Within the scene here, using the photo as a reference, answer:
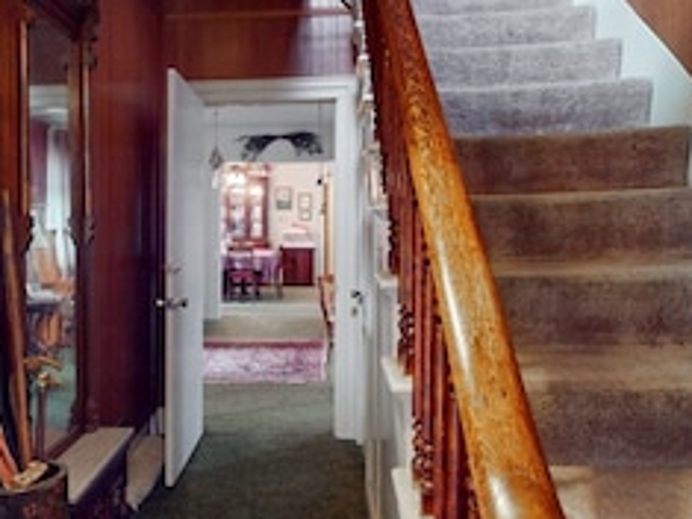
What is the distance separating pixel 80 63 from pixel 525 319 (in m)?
2.02

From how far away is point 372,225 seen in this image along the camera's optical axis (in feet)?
7.84

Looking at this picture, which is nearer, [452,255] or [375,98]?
[452,255]

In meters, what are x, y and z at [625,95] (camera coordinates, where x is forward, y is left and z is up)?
(2.61, -0.93, 0.56)

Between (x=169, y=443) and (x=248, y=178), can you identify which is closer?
(x=169, y=443)

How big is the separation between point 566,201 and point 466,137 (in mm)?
415

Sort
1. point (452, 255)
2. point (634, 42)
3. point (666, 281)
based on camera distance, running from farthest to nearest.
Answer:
1. point (634, 42)
2. point (666, 281)
3. point (452, 255)

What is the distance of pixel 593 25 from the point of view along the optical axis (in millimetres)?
3083

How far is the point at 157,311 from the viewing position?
14.4ft

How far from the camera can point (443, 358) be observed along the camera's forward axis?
114 cm

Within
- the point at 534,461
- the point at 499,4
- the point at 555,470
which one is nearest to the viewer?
the point at 534,461

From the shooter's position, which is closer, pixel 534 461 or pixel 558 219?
pixel 534 461

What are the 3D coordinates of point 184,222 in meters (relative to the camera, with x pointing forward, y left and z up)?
(3.90, 0.89, 0.21)

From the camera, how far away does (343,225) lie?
4.46 meters

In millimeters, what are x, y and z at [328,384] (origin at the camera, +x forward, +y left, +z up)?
(6228, 193, -1021)

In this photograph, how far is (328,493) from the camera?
3757mm

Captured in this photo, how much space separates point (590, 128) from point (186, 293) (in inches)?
88.1

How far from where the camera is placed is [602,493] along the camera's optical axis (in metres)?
1.44

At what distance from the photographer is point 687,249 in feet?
7.08

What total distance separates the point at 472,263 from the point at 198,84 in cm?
361

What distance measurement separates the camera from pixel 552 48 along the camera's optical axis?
2.86 m

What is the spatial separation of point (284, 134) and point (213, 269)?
2.33 metres

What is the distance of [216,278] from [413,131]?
9985mm
